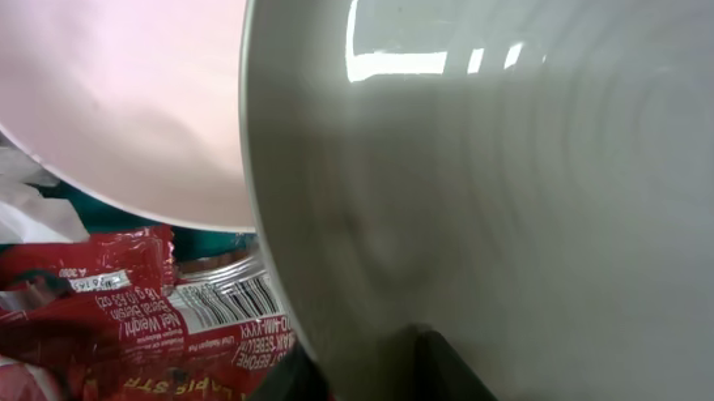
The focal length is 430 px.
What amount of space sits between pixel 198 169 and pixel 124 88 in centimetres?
3.0

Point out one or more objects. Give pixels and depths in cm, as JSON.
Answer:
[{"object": "plate", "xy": [545, 161], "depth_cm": 9.3}]

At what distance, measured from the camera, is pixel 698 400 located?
0.099 metres

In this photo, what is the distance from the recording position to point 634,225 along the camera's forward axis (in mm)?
96

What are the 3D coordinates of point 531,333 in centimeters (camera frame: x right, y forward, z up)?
(4.1, 9.7, -3.1)

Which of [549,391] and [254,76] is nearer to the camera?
[254,76]

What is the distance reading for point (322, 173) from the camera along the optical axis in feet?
0.277

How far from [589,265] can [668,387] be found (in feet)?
0.119

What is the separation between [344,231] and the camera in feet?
0.285

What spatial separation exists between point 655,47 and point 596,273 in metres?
0.052

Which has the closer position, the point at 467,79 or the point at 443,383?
the point at 443,383

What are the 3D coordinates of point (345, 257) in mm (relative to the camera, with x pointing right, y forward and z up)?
(-2, 87, -12)

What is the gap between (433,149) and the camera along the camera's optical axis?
9.0cm

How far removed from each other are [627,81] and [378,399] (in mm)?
86

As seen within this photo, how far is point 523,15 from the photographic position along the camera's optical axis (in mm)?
87

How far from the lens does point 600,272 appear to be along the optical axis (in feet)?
0.321

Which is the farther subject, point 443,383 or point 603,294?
point 603,294

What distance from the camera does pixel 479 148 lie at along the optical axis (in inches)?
3.62
